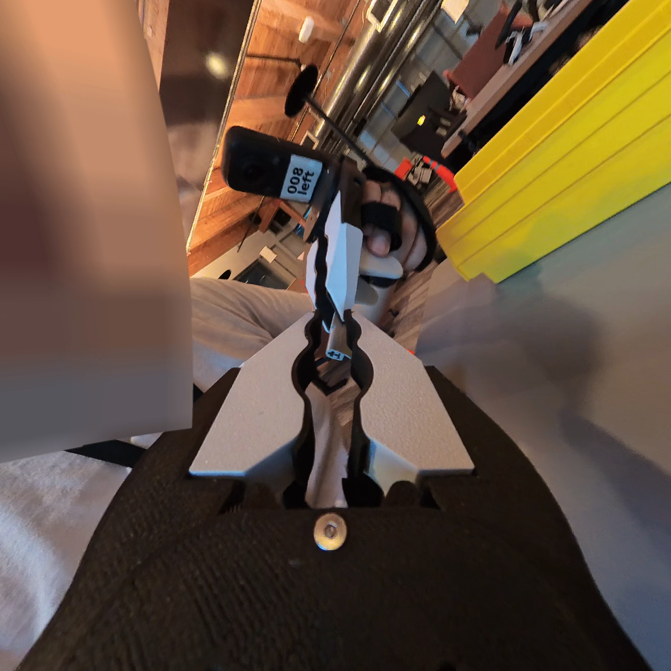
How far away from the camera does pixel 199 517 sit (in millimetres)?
56

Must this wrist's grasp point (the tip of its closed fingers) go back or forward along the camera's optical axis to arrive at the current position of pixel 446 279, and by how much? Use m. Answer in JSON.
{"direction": "forward", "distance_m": 0.322}

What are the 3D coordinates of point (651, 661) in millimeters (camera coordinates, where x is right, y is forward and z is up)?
(108, 96, -112)

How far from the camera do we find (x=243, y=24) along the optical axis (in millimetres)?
2078

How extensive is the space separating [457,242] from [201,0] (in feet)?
10.258

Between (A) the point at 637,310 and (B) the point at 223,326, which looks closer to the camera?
(A) the point at 637,310

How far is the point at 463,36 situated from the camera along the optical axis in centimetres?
494.0

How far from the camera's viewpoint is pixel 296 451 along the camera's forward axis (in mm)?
70

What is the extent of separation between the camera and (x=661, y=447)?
0.426 feet

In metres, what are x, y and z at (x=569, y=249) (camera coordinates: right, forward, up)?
(0.227, 0.273, 0.083)

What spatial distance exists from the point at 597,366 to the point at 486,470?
0.571ft

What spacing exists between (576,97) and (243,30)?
111.81 inches

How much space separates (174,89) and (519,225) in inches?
135.90

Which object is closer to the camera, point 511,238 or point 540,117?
point 511,238

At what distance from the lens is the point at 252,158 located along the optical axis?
0.726 ft

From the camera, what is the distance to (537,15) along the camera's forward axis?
1551mm

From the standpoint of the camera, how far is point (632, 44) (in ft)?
0.976

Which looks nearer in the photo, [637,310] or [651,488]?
[651,488]

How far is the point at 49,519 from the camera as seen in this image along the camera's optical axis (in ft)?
0.608

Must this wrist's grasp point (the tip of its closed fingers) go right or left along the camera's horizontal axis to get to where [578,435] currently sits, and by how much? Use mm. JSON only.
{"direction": "right", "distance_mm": 140}

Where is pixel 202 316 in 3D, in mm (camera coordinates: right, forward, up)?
(-163, 345, 23)

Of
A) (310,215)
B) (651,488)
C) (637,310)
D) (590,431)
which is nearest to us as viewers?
(651,488)

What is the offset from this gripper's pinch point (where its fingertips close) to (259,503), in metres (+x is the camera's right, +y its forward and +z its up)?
(-0.014, -0.096, -0.047)

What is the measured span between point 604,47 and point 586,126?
0.206 metres

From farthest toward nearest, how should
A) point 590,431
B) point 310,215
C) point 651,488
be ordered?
point 310,215 > point 590,431 > point 651,488

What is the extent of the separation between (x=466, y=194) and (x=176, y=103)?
3.311 metres

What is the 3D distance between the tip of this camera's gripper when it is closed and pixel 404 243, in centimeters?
12.7
